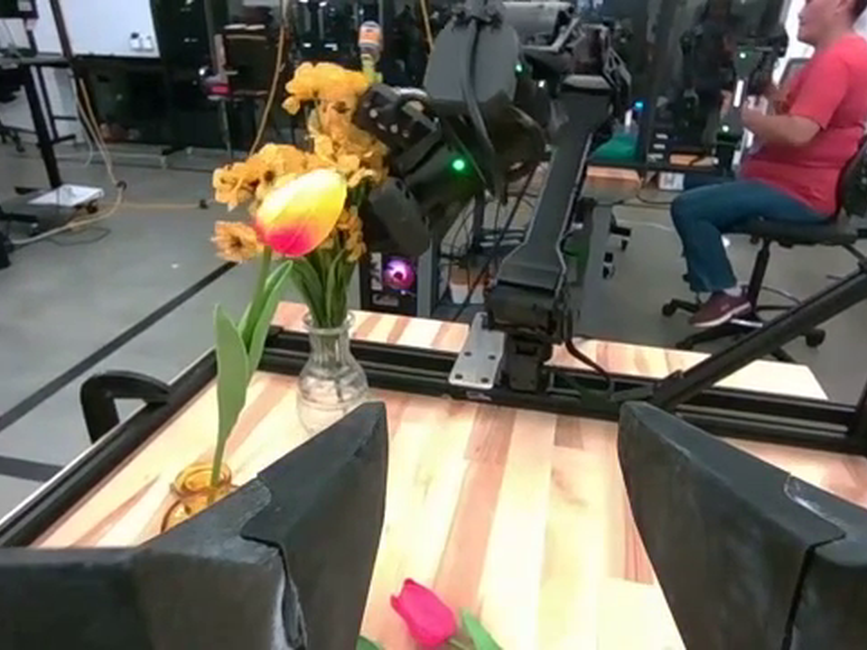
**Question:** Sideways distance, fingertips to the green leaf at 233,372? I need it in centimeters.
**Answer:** left by 12.5 cm

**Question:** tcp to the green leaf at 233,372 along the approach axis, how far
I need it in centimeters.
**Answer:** roughly 18.5 cm

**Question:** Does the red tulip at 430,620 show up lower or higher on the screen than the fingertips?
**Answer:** lower

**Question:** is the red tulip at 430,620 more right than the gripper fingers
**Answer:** no

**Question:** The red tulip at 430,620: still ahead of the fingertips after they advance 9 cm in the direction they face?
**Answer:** yes

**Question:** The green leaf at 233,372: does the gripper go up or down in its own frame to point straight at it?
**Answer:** down

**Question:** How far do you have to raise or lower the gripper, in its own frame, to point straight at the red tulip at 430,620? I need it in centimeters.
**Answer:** down by 26.2 cm

